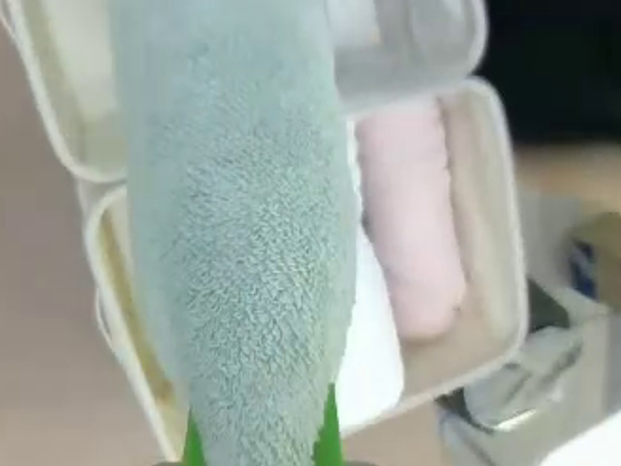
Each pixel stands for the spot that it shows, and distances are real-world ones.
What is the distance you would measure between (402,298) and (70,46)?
32.0 centimetres

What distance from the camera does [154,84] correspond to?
13.5 centimetres

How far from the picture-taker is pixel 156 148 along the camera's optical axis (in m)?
0.132

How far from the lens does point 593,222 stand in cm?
184.0

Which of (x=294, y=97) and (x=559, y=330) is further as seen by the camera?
(x=559, y=330)

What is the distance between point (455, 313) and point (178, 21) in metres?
0.476

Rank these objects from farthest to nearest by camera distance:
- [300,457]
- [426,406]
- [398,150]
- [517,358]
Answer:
[517,358] > [426,406] > [398,150] > [300,457]

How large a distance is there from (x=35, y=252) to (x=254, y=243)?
432 millimetres

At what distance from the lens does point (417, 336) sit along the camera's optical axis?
22.31 inches

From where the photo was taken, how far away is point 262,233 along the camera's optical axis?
125 millimetres

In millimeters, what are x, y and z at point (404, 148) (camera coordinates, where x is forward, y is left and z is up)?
(503, -70, 62)

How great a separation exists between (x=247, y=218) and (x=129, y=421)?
0.502m

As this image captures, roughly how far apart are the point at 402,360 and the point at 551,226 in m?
1.389

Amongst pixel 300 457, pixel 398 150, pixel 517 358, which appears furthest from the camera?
pixel 517 358

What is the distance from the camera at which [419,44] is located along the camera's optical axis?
50.4 centimetres

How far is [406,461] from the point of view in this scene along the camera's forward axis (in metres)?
0.697

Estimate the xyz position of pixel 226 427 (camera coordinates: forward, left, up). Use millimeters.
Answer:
(115, 14, -34)

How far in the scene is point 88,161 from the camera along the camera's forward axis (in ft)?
1.245

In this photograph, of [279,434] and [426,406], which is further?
[426,406]

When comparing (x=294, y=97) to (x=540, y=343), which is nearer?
(x=294, y=97)

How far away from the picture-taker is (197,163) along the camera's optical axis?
0.128 meters

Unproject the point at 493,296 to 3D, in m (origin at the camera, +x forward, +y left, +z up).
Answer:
(0.537, -0.147, -0.050)
